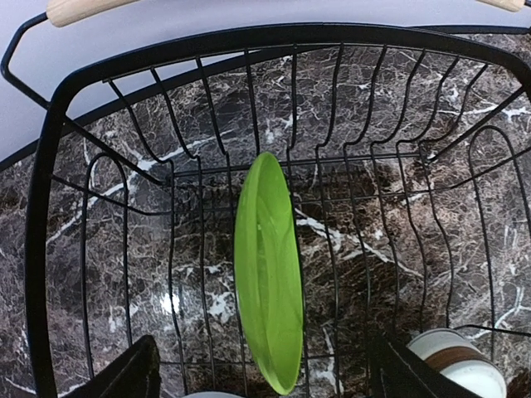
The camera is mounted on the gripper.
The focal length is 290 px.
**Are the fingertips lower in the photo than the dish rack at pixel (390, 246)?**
yes

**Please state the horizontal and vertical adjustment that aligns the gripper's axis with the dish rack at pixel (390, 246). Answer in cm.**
right: 12.1 centimeters, then down: 5.3 centimeters

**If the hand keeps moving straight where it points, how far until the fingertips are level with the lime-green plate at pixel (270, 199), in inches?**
4.3 inches

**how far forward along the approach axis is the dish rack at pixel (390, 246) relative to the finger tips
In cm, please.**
14.6 centimeters

